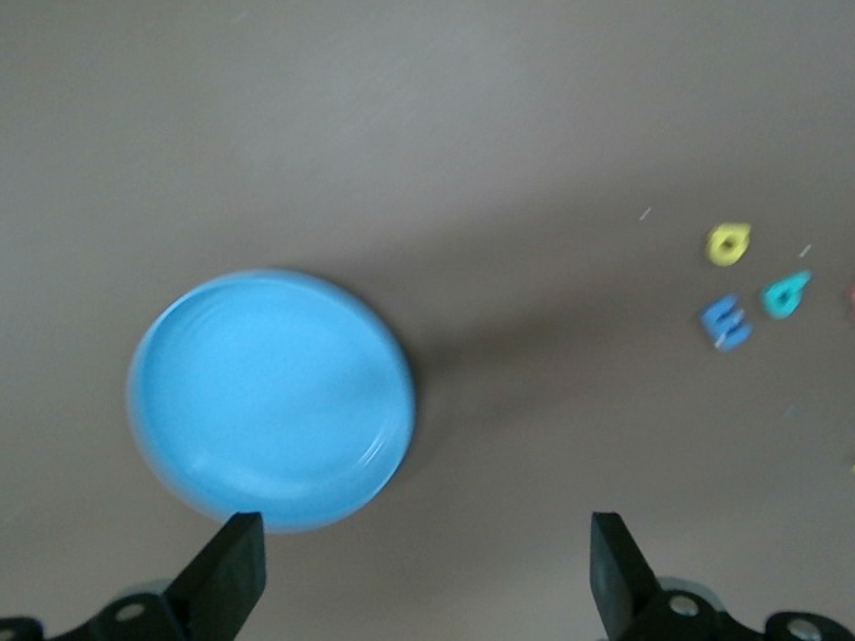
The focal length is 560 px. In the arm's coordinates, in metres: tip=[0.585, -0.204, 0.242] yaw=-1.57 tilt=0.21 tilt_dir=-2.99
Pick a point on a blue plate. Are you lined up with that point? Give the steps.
Blue plate: at (273, 393)
Spot straight below the gripper: (437, 300)
Offset right in the image: about -0.123 m
Offset up in the image: about -0.065 m
Image right, in the arm's axes = (cos(yaw), sin(yaw)) = (cos(-1.57), sin(-1.57)) = (0.001, -1.000)
Image up, in the arm's axes = (-sin(yaw), cos(yaw)) = (1.000, 0.001)
Move = offset right * image right + offset up * image up = -0.123 * (0.001, -1.000) + (-0.065) * (1.000, 0.001) = (-0.065, 0.123) m
Goal = tip + move = (0.585, -0.204) + (-0.065, 0.123) = (0.520, -0.081) m
Length of the move = sqrt((-0.065)^2 + 0.123^2) = 0.139 m
Lined up (within 0.02 m)? 0.139 >= 0.02, so no
